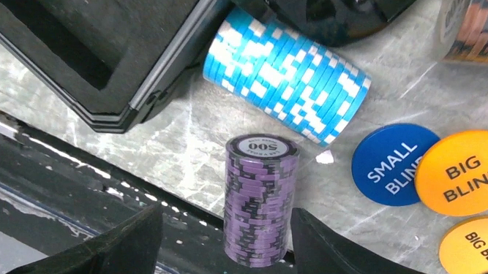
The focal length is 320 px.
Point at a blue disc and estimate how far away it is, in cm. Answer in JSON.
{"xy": [390, 151], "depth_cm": 17.0}
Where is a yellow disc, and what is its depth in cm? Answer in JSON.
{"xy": [470, 169], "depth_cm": 16.0}
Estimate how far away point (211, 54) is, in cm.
13.6
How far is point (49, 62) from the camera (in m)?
0.145
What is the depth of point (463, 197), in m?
0.167
